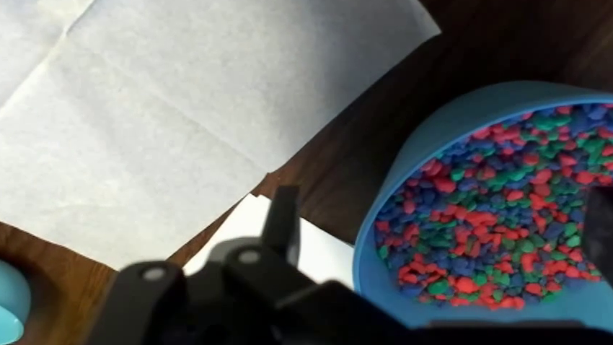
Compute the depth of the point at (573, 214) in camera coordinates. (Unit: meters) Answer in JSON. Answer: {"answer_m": 0.276}
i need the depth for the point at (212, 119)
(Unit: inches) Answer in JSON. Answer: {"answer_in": 10.5}
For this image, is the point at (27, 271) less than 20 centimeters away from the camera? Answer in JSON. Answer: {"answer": false}
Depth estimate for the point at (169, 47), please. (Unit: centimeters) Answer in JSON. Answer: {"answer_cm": 24.2}
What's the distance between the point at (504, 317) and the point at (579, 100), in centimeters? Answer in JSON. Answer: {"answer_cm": 16.7}
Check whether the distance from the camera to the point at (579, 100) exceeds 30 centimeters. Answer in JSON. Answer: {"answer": false}
